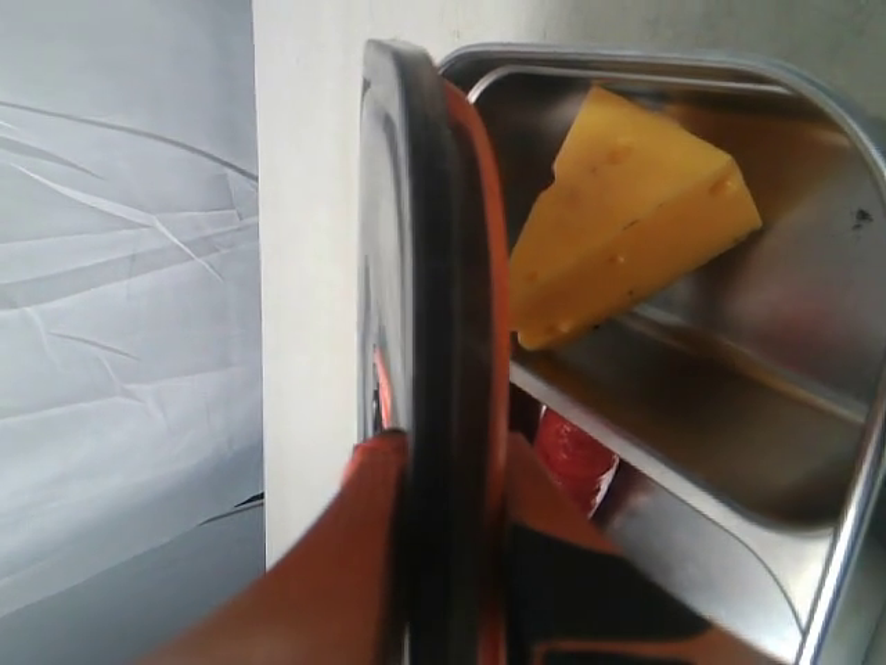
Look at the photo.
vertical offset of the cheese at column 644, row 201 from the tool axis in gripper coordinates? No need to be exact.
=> up by 4 centimetres
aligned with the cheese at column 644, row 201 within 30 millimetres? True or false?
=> false
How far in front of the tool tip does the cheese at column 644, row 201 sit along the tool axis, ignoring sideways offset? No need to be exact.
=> 6 centimetres
